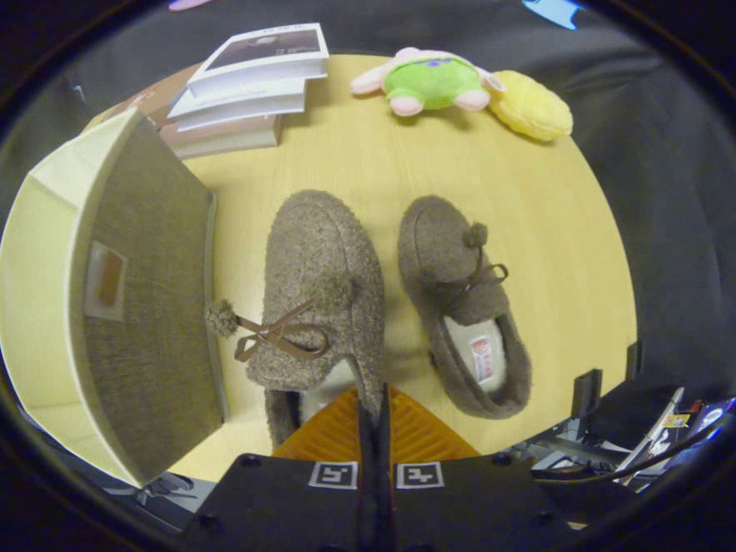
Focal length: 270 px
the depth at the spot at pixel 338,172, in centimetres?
Approx. 29.6 centimetres

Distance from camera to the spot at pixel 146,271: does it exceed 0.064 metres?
Yes

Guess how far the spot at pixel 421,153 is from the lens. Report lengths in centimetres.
Approx. 32.2 centimetres

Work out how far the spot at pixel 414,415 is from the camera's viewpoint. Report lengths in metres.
Approx. 0.105 metres

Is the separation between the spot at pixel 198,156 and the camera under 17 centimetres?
No

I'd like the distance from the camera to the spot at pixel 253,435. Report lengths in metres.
Approx. 0.214 metres

